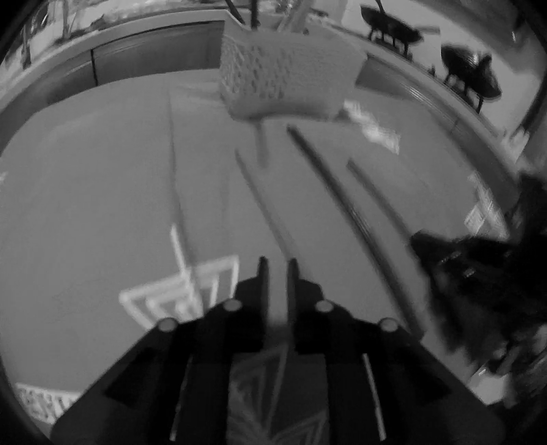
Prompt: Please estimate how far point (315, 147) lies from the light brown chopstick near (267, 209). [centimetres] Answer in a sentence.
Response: The 3D distance between point (315, 147) and the light brown chopstick near (267, 209) comes to 9.7 cm.

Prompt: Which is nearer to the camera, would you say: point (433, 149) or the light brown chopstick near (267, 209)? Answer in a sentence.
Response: Between point (433, 149) and the light brown chopstick near (267, 209), the one that comes first in depth is the light brown chopstick near (267, 209).

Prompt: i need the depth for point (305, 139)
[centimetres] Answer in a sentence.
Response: The distance between the lens and point (305, 139) is 21.0 cm.

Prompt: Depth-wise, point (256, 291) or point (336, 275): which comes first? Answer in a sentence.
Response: Between point (256, 291) and point (336, 275), the one closer to the camera is point (256, 291).

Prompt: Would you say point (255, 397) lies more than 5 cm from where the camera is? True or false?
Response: true

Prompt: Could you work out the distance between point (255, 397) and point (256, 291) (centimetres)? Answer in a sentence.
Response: Taking depth into account, point (255, 397) and point (256, 291) are 7.1 cm apart.

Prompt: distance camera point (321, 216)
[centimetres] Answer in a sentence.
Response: From the look of it, point (321, 216) is 16.5 cm from the camera.

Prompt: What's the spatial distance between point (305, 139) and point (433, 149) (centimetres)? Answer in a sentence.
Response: Point (305, 139) and point (433, 149) are 31.8 cm apart.

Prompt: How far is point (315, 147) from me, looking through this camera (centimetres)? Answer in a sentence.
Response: Point (315, 147) has a depth from the camera of 21.0 cm.

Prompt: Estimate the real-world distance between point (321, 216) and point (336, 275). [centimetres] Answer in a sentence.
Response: From point (321, 216) to point (336, 275) it is 4.8 cm.

